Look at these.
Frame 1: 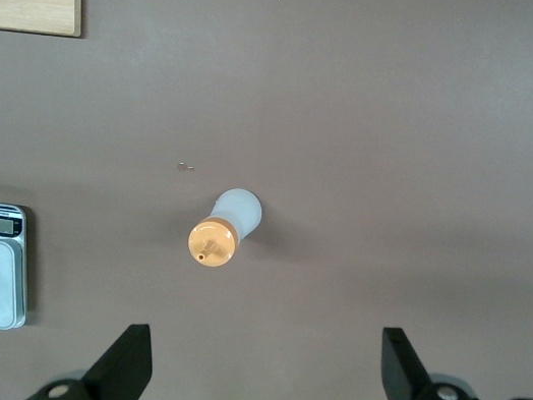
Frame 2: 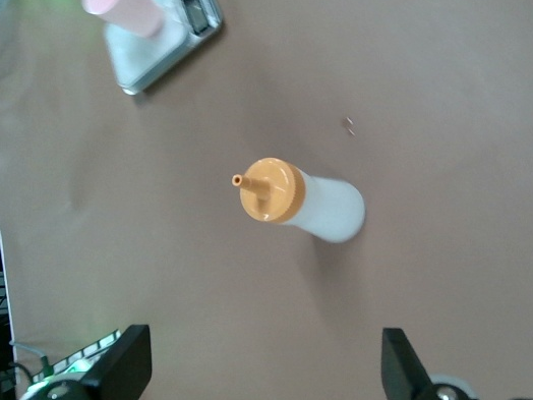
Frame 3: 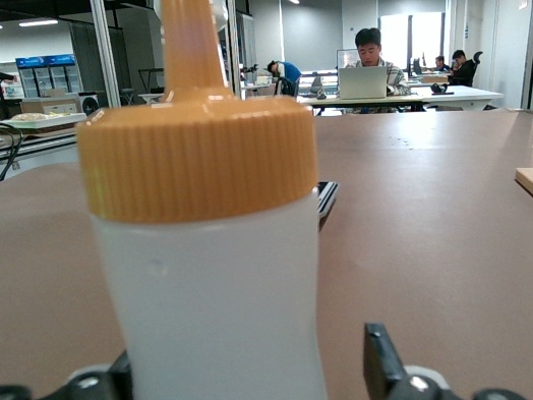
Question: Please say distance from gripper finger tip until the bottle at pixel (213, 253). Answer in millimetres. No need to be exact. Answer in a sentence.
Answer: I'd put it at 95 mm.

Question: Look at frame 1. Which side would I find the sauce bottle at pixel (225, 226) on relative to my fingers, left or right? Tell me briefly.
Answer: Going by the photo, left.

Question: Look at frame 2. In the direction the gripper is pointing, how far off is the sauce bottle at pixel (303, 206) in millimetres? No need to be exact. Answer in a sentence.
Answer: The sauce bottle at pixel (303, 206) is 168 mm ahead.

